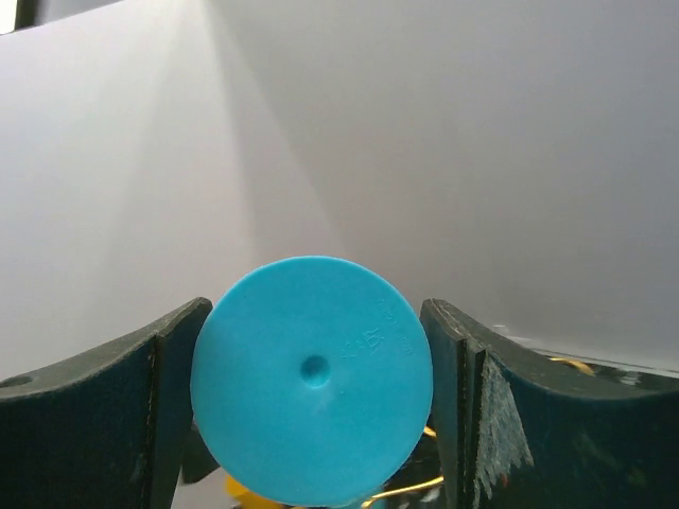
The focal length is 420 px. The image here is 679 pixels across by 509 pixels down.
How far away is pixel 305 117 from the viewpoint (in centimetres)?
96.1

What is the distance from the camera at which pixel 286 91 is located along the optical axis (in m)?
0.945

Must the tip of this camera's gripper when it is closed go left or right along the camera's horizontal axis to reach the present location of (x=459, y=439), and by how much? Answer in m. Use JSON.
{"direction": "right", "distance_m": 0.039}

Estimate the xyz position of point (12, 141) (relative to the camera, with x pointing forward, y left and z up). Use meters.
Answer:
(0.659, 0.524, 0.187)

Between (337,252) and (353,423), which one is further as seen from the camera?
(337,252)

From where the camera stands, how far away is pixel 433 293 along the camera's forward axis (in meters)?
1.032

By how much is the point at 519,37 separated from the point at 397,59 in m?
0.215

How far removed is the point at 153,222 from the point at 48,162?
0.624 ft

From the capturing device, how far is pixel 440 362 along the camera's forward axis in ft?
0.406

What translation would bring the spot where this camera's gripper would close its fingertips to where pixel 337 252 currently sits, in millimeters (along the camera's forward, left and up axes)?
(923, -2, 31)

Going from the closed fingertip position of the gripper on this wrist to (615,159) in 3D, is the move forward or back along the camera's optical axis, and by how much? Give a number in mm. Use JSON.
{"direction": "forward", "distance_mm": 438}

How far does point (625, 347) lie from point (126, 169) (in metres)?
0.965

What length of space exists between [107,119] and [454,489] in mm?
834

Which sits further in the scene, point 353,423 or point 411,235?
point 411,235

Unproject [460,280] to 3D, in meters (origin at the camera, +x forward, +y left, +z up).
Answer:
(0.938, -0.271, -0.049)

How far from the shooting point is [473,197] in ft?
2.590

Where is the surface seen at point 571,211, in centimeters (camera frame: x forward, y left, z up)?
(67.6, -37.7, 7.7)

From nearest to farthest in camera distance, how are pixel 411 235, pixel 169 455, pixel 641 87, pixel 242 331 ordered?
1. pixel 169 455
2. pixel 242 331
3. pixel 641 87
4. pixel 411 235

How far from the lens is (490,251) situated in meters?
0.836

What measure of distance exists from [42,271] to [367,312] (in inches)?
29.45

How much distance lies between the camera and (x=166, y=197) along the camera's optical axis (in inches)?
31.78

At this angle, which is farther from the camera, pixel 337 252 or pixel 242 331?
pixel 337 252

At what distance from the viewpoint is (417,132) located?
0.787 meters

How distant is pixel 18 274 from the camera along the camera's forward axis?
667mm

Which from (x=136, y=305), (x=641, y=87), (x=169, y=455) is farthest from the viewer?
(x=136, y=305)

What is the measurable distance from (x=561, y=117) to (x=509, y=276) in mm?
338

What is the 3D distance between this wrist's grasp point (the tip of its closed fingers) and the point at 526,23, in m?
0.592
